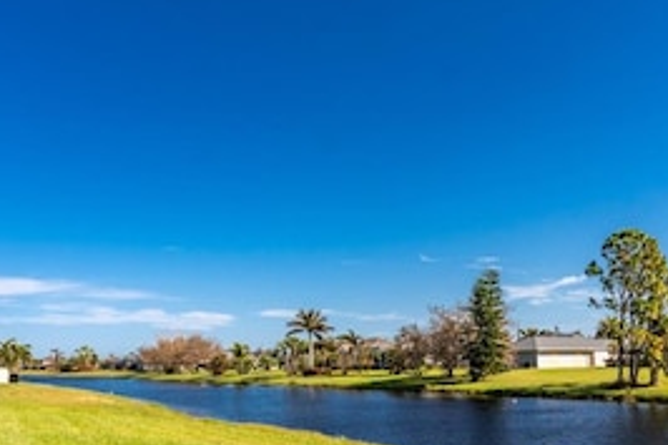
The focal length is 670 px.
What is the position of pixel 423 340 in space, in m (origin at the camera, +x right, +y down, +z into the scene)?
(9.30, 12.44, 66.86)

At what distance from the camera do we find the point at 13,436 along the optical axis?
15437 millimetres

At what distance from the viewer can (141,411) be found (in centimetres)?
2912

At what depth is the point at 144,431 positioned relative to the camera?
17.6 m

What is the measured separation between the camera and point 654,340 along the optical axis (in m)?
38.6

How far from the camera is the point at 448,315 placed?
6354cm

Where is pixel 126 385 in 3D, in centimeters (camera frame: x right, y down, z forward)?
(-2254, 1860, 7410)

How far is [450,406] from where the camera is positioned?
38893mm

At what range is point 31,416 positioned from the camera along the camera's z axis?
21.6 m

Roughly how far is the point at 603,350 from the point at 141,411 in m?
61.4

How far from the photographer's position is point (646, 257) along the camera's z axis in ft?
131

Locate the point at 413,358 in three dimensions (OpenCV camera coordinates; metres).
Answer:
(8.56, 14.72, 69.02)

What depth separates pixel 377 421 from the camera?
30.9m
